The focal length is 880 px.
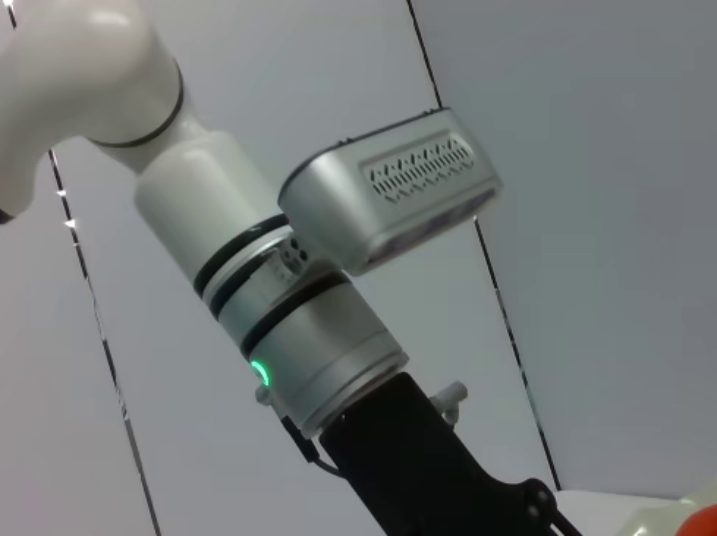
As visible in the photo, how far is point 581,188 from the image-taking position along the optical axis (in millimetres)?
799

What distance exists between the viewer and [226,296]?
41.2 centimetres

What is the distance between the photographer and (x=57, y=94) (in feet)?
1.332

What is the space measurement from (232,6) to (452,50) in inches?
9.11

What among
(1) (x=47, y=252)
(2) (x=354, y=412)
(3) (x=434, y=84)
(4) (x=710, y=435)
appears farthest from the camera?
(3) (x=434, y=84)

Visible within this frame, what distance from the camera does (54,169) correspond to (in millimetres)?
845

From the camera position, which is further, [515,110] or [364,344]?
[515,110]

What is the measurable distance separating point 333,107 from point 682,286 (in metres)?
0.411

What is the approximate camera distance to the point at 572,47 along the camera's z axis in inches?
30.19

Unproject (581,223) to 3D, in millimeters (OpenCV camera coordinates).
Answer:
(206, -41, 811)

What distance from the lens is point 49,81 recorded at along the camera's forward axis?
404 millimetres

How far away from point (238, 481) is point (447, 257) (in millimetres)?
315

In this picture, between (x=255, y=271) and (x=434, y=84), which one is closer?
(x=255, y=271)

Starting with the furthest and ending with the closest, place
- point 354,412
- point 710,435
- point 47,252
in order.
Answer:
point 47,252
point 710,435
point 354,412

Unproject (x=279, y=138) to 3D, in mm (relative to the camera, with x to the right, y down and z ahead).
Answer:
(-81, -133, 917)

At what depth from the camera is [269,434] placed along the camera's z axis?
869mm

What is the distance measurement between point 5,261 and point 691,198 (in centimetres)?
59.0

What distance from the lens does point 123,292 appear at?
84.9cm

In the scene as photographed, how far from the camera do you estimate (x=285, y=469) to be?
2.850 ft

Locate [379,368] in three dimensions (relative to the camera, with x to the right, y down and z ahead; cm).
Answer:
(0.9, 4.5, 39.8)

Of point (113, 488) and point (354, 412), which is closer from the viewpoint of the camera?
point (354, 412)

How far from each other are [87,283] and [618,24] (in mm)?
521

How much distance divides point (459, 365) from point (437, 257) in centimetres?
11.8
